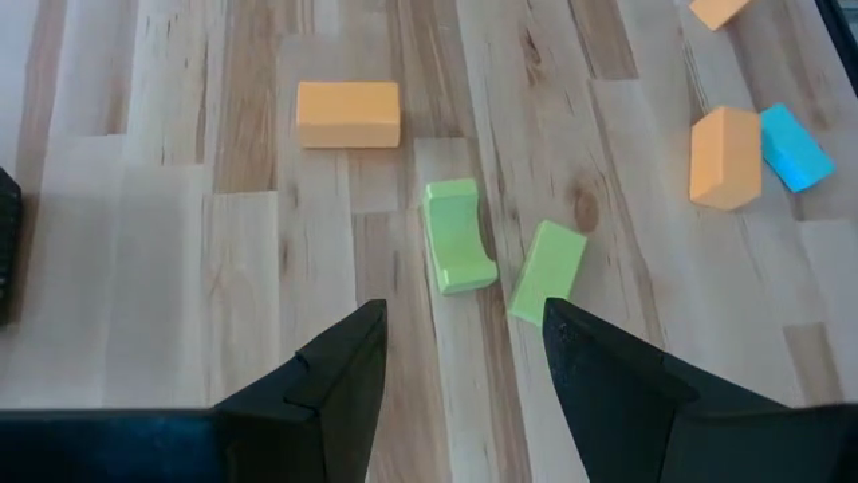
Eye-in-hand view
Using the teal block at (797,158) as the anchor, say whether the small yellow-green cuboid block at (465,270) is right or left of it in the image.
=> left
To land on the teal block at (797,158), should the small yellow-green cuboid block at (465,270) move up or down on screen?
=> up
Seen in this image, does the gripper lie left or right of the orange block at (346,116)?
=> right
Which way does the orange block at (346,116) have to go in the picture to reach the small yellow-green cuboid block at (465,270)? Up or down?
=> down
